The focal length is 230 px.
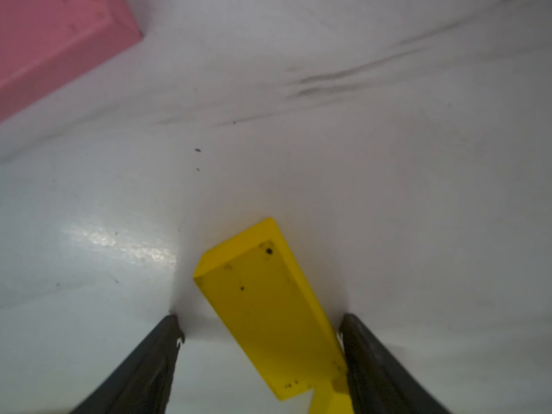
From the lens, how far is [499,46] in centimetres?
7.6

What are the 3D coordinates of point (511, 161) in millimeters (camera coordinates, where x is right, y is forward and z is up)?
(82, 88, 15)

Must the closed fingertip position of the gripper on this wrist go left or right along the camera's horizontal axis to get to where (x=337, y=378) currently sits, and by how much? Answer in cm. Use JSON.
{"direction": "right", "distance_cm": 3.0}

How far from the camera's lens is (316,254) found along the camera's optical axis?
9.2cm

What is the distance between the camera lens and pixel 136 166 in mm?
75

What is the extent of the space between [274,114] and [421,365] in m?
0.12

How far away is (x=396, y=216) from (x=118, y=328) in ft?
0.39

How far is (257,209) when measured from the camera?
0.08 metres

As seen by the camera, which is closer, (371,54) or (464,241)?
(371,54)

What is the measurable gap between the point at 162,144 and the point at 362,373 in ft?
0.33

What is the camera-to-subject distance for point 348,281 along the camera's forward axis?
0.10 metres

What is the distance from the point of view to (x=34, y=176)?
0.238ft

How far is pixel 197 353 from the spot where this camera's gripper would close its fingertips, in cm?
3.1

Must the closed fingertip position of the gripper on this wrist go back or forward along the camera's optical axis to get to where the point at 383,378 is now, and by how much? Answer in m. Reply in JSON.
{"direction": "back", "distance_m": 0.027}

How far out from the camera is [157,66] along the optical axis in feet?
0.22

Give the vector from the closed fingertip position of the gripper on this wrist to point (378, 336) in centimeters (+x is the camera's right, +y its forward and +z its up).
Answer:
(5.2, 1.1, -0.5)

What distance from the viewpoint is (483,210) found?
0.306 ft

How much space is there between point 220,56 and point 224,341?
4.05 inches

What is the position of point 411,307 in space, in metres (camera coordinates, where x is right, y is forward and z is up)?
(0.056, 0.104, -0.039)

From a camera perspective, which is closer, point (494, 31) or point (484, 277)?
point (494, 31)

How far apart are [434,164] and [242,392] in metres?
0.12

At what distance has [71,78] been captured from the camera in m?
0.06

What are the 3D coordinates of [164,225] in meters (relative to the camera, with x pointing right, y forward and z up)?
(-0.042, 0.083, -0.006)

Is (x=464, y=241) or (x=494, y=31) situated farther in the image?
(x=464, y=241)
